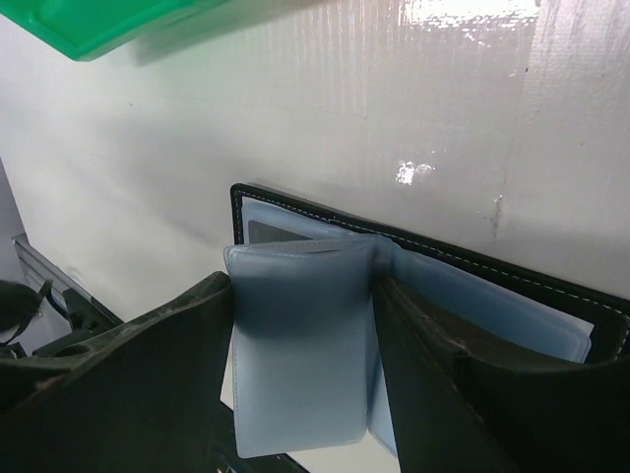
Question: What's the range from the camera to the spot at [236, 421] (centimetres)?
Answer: Approx. 15.5 cm

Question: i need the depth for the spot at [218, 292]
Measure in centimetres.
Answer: Approx. 11.9 cm

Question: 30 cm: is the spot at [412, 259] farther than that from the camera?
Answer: No

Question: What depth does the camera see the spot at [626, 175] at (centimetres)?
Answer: Approx. 9.5 cm

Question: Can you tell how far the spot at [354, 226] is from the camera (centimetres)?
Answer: Approx. 14.8 cm

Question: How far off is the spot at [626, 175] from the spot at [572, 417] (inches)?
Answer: Approx. 3.1 in

